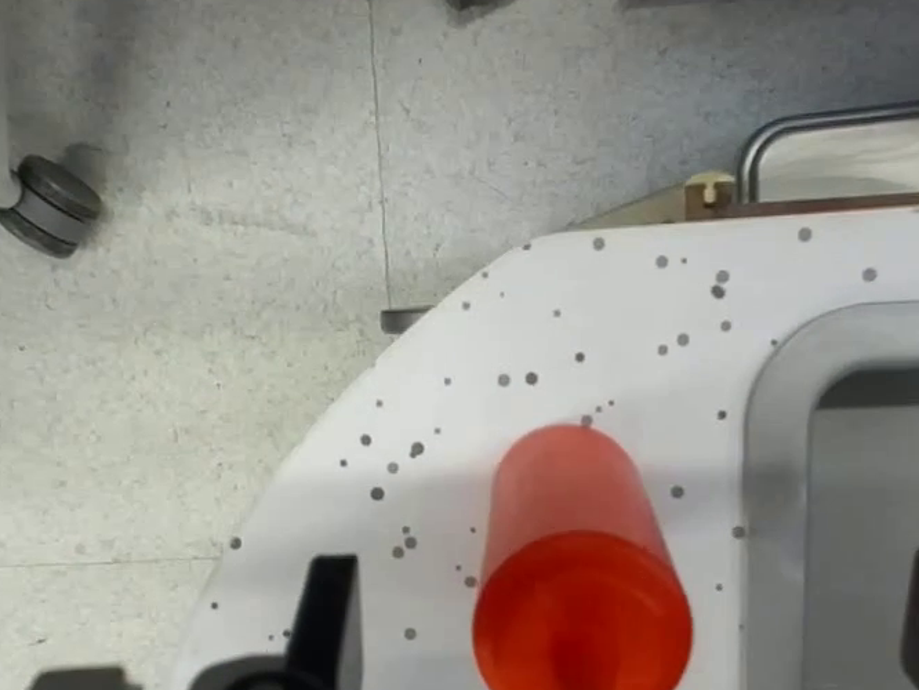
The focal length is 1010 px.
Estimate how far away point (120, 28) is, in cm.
76.2
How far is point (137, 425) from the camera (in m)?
0.82
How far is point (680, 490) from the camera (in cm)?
24.0
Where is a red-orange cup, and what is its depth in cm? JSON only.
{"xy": [580, 616], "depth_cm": 14.9}
